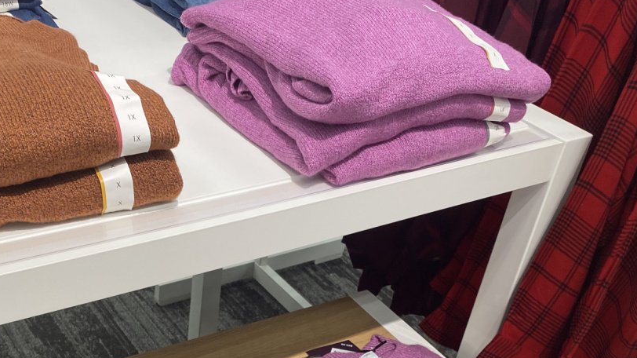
Would pixel (110,187) be farther from the viewpoint than the white table leg located at (519,242)?
=> no
Please report the distance between the lens and the size tag located at (126,115). Answer in centimeters. Round it.
=> 101 centimeters or so.
Find the distance between pixel (58,153) and the camera. Answer in centimeters. Round it.
=> It's roughly 99 centimeters from the lens.
Check the photo: how much farther is pixel (589,136) than pixel (140,244)? Answer in centimeters. Round it.
=> Pixel (589,136) is farther by 25 centimeters.
What is the true 3D distance from pixel (58,153) to the white table leg located at (519,242)? Answer in centimeters. Round it.
=> ~69 centimeters
